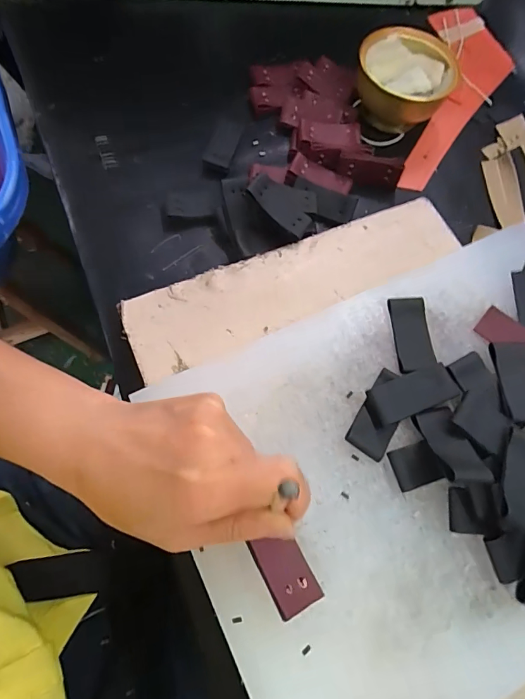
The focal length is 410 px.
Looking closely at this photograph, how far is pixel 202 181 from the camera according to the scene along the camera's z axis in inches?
15.73

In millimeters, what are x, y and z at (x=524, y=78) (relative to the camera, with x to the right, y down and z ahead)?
(313, -324, 490)

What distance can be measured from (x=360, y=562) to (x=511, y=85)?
1.822 feet

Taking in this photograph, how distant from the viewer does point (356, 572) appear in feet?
0.82

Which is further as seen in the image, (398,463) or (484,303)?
(484,303)

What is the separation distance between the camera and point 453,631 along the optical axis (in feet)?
0.80

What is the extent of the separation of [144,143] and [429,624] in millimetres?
480

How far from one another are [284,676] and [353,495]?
0.349 feet

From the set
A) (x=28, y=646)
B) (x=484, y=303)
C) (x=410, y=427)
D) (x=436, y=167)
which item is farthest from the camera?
(x=436, y=167)

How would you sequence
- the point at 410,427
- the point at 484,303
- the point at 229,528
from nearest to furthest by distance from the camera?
1. the point at 229,528
2. the point at 410,427
3. the point at 484,303

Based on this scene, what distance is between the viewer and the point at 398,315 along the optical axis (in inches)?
12.33

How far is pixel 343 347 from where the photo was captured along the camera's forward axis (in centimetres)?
30.4

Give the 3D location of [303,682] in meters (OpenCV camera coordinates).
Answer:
(0.023, 0.186, 0.229)

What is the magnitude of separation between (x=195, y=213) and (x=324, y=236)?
0.12m

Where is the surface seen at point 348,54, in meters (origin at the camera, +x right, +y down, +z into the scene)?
(0.119, -0.410, 0.569)

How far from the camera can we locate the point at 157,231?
0.38m

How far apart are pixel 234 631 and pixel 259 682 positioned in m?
0.03

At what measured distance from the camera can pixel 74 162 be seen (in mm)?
406

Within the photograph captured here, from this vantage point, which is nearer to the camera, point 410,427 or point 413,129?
point 410,427

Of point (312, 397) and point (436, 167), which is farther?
point (436, 167)

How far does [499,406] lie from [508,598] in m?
0.12

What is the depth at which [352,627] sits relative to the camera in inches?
9.50

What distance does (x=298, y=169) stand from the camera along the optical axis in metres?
0.40
